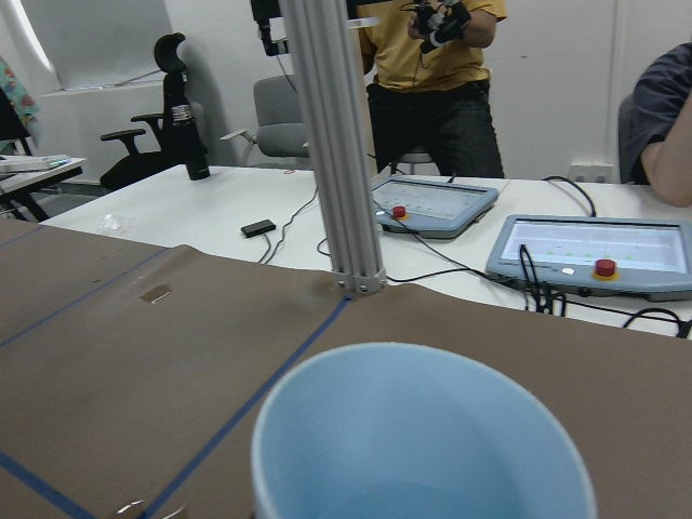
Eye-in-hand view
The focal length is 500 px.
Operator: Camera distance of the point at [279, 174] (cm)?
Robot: 153.8
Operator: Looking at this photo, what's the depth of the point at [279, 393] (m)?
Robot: 0.176
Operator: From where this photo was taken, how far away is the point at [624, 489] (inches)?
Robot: 14.1
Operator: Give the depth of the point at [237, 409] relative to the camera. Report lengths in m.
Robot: 0.489
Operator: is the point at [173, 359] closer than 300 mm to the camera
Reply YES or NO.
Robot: NO
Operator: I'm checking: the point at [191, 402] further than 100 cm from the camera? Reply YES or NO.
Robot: NO
